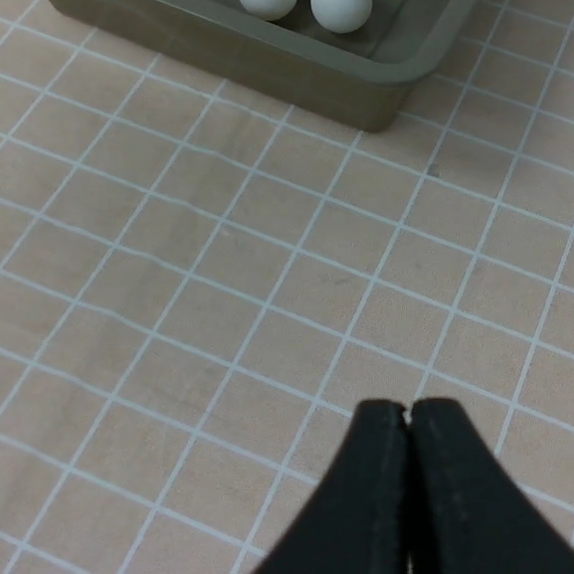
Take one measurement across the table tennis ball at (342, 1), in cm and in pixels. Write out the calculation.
Real span ≈ 3.9 cm
Opposite edges: (310, 1), (371, 1)
Span in the image = 371 - 310 = 61 px
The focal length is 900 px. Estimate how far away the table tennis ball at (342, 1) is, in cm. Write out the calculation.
Distance from the camera = focal length * real span / span in the image = 900 * 3.9 / 61 = 57.5 cm
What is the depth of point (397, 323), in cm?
49.3
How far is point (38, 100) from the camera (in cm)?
56.0
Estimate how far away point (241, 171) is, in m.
0.541
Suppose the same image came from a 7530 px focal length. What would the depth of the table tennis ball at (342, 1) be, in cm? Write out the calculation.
Distance from the camera = focal length * real span / span in the image = 7530 * 3.9 / 61 = 481.4 cm
